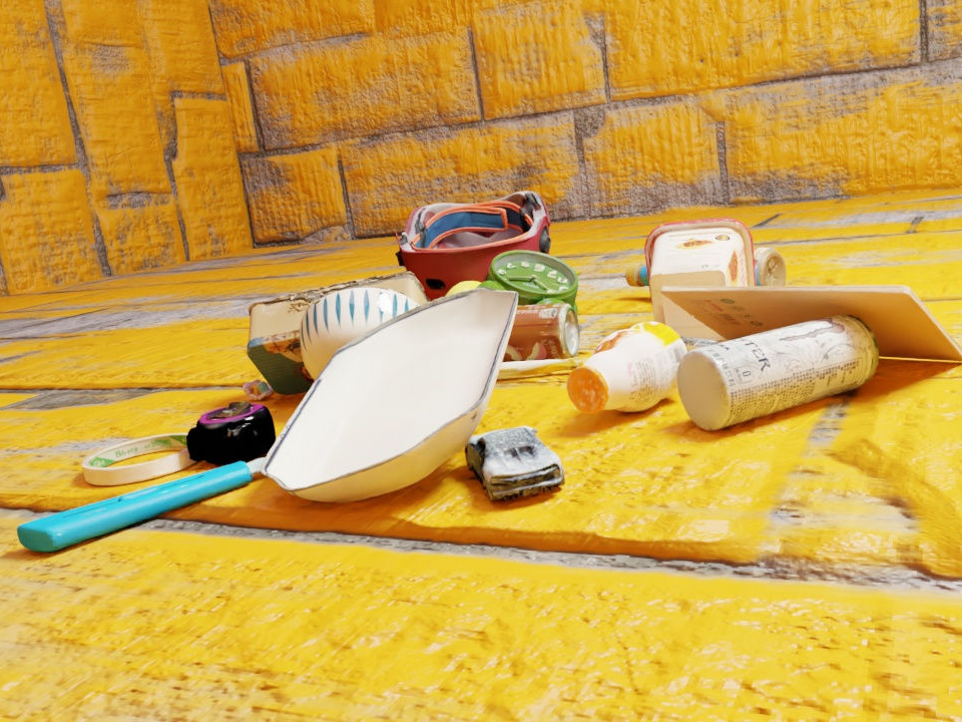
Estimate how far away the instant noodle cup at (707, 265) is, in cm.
96.2
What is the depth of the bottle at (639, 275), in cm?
116.2
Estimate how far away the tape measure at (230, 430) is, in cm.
70.1
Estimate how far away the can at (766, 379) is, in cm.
66.2
